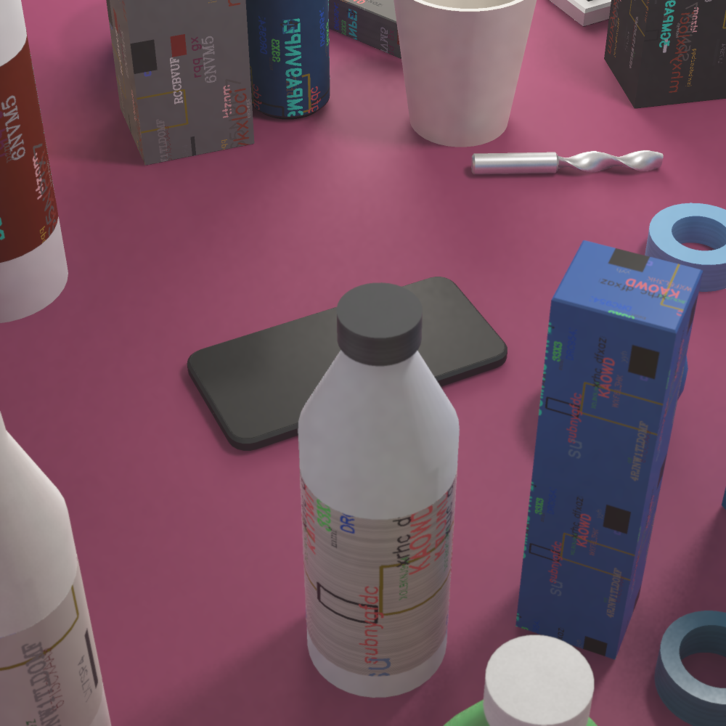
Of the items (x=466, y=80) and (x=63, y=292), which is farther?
(x=466, y=80)

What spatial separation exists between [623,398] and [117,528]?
266 mm

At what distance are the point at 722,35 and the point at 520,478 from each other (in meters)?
0.370

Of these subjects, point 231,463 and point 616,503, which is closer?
point 616,503

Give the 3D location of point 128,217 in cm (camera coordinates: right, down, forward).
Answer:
(-13.7, -8.5, 86.7)

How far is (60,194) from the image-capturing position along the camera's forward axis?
0.883 metres

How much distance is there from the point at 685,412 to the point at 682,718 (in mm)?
184

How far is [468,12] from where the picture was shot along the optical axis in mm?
843

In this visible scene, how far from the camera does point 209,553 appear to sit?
0.676m

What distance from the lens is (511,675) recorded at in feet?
1.348

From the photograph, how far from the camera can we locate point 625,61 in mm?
956

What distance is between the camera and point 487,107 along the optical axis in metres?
0.900

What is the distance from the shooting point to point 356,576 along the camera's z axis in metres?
0.567

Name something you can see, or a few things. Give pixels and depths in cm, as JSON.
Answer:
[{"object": "bottle", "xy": [377, 501], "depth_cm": 53.7}]

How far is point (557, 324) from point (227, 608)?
21.8cm

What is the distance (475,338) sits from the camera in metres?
0.774

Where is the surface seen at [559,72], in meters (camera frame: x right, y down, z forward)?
(0.131, -0.193, 0.985)

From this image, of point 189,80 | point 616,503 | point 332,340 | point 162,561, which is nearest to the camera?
point 616,503
